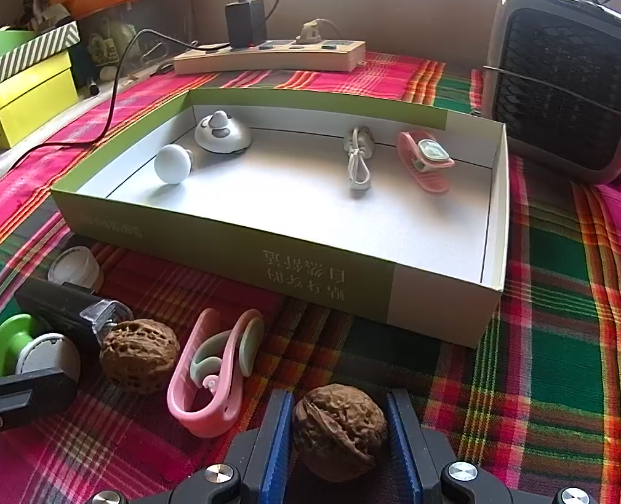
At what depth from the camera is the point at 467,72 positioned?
0.421 meters

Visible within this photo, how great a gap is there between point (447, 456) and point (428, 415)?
0.128 ft

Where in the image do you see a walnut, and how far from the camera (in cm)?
[338, 432], 9.4 cm

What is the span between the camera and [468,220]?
0.188 meters

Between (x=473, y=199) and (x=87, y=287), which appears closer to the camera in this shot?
(x=87, y=287)

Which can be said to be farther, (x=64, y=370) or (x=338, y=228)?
(x=338, y=228)

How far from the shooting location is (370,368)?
0.434ft

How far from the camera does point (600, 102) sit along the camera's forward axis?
177mm

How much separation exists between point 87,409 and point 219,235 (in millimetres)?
90

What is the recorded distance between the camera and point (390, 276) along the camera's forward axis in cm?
12.6

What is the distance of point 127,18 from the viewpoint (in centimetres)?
48.6

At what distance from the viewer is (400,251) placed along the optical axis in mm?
175

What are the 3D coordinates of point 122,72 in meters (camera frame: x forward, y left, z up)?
(0.537, 0.320, 0.316)

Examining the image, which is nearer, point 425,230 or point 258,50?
point 425,230

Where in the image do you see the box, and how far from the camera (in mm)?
(277, 263), 146 mm

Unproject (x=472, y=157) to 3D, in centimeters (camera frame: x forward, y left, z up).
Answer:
(22.4, -10.3, 6.4)

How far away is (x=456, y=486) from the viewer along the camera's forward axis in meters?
0.065

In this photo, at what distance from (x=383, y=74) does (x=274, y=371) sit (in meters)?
0.374

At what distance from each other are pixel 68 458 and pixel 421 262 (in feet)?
0.572
